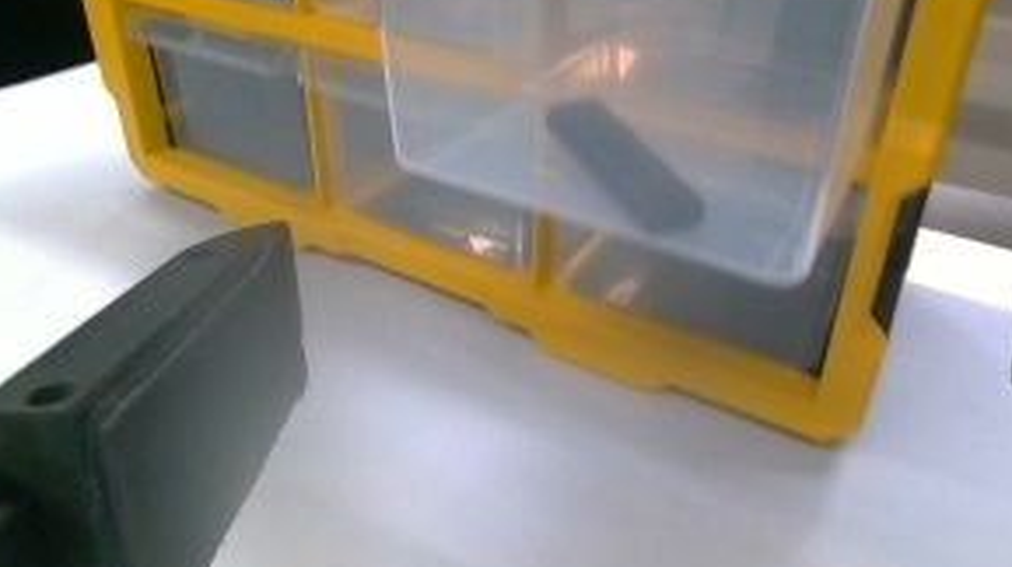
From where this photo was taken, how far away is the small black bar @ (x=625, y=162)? ~178mm
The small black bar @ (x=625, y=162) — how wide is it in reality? ~15mm
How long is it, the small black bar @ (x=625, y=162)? ~43mm
